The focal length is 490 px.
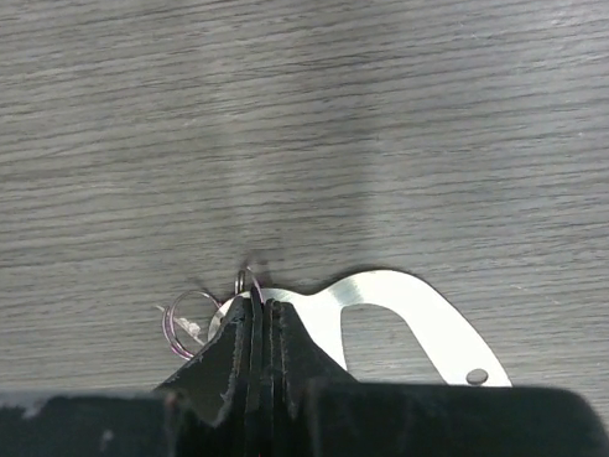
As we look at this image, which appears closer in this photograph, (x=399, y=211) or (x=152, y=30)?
(x=152, y=30)

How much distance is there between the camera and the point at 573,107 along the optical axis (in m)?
0.13

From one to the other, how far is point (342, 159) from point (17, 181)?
3.93 inches

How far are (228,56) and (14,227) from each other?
0.09 m

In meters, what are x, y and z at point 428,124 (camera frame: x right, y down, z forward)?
(0.034, -0.028, 0.136)

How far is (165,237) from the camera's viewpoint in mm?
153

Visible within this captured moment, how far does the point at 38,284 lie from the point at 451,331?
0.14 m

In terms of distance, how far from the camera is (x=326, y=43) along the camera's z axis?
12.8 cm

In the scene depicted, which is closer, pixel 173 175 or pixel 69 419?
pixel 69 419

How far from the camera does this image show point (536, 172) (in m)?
0.14

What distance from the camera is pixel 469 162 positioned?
140mm

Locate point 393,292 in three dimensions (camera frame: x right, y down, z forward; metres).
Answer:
(0.029, 0.021, 0.160)

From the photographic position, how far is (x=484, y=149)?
0.455 feet

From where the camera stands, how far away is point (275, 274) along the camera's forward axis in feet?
0.52

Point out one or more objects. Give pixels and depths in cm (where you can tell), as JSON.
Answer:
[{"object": "strap", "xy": [422, 311], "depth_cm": 16.3}, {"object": "small ring", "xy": [188, 321]}]

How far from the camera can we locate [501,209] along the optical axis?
5.77 inches

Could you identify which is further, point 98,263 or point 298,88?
point 98,263
